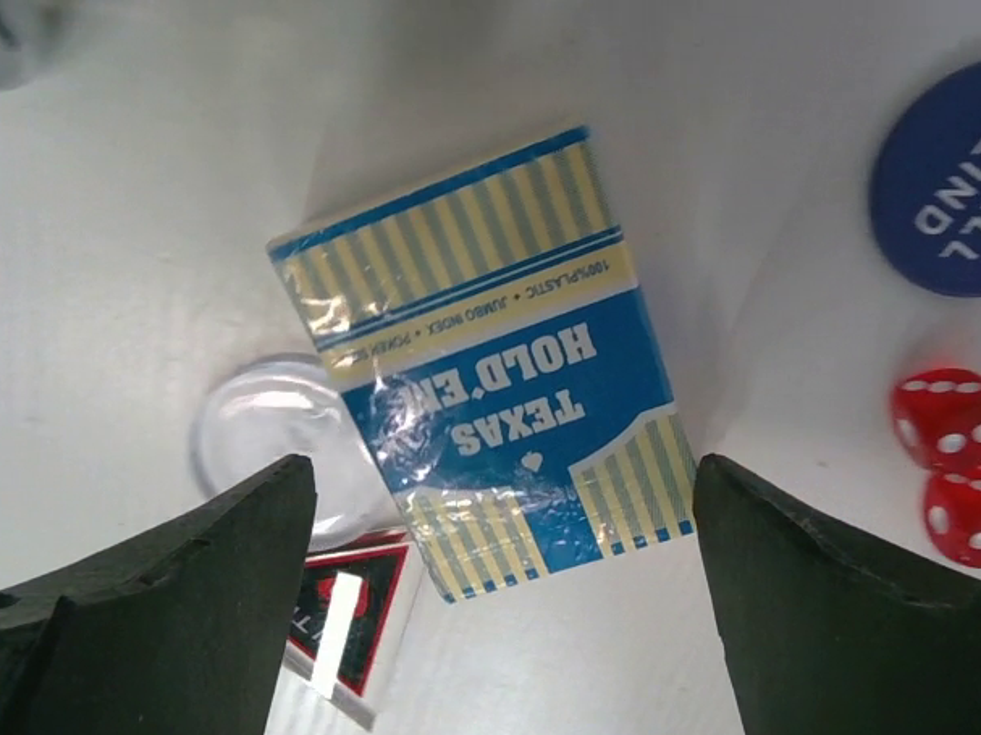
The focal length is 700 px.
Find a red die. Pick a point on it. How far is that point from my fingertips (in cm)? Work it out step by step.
Where the fingertips would meet: pixel (504, 467), depth ≈ 14.9 cm
Red die: pixel (951, 424), depth ≈ 14.8 cm
Ahead = object depth − fingertip depth = 14.8 − 14.9 = -0.1 cm
Right of the fingertips ≈ 9.6 cm
Down from the fingertips ≈ -0.9 cm
Straight-line distance = √(ahead² + right² + down²) = √((-0.1)² + 9.6² + (-0.9)²) = 9.6 cm
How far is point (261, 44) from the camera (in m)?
0.139
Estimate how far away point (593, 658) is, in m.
0.196
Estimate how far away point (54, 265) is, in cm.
15.8
